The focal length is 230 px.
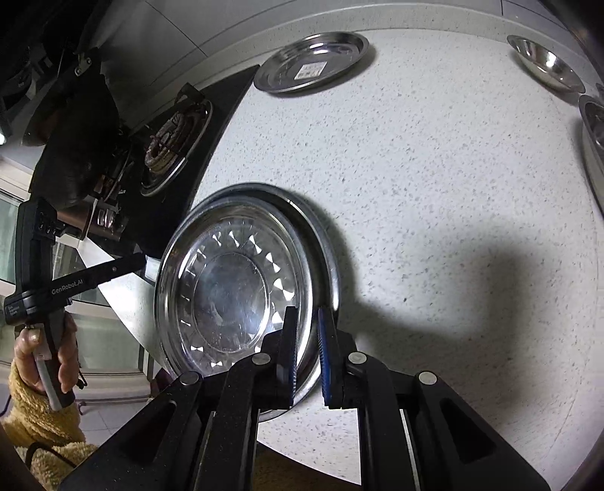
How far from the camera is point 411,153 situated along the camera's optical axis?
0.473 feet

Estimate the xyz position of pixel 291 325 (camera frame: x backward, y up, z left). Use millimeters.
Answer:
(-107, -33, 5)

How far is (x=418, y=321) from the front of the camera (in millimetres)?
118

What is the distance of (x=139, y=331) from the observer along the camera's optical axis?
239mm

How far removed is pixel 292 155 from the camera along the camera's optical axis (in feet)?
0.63

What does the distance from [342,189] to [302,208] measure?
0.03 m

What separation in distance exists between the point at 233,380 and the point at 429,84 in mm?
259

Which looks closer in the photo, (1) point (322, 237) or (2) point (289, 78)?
(1) point (322, 237)

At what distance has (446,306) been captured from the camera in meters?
0.11

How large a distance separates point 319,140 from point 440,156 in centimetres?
10.1

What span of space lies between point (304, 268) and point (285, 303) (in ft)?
0.08

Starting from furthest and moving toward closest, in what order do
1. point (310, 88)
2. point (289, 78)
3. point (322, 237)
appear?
point (289, 78) → point (310, 88) → point (322, 237)

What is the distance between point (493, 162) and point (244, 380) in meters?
0.19

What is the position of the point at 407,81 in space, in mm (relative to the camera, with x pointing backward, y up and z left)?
(-159, 167, -100)

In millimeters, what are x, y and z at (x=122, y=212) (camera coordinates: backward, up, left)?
(-361, 88, 367)

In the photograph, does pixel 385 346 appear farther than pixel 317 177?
No

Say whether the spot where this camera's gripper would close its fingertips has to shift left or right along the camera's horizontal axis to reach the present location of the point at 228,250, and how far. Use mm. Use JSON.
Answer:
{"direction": "left", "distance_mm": 60}

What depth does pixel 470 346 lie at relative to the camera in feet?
0.33

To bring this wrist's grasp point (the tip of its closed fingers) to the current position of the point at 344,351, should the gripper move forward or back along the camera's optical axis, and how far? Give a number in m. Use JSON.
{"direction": "back", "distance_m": 0.043}

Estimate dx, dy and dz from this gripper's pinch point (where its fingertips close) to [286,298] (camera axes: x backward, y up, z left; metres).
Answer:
(-0.017, 0.009, 0.012)

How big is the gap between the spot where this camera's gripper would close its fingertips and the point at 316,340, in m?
0.02

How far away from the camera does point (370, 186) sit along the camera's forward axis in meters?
0.15

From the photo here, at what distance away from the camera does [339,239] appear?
0.502 ft

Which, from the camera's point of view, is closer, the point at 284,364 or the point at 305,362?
the point at 284,364

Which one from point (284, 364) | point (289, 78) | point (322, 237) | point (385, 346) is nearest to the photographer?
point (284, 364)

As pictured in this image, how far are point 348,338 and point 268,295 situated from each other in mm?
72

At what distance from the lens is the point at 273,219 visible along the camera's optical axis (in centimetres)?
15.9
